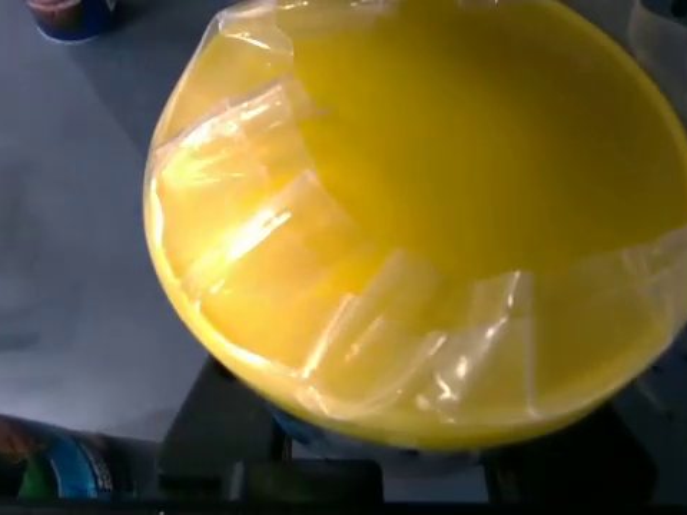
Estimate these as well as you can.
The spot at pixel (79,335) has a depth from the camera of 26 centimetres.
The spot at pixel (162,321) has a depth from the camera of 26 centimetres.
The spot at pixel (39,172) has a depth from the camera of 31 centimetres.
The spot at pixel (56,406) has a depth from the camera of 24 centimetres.
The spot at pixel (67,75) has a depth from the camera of 35 centimetres.
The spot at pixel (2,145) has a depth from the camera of 32 centimetres.
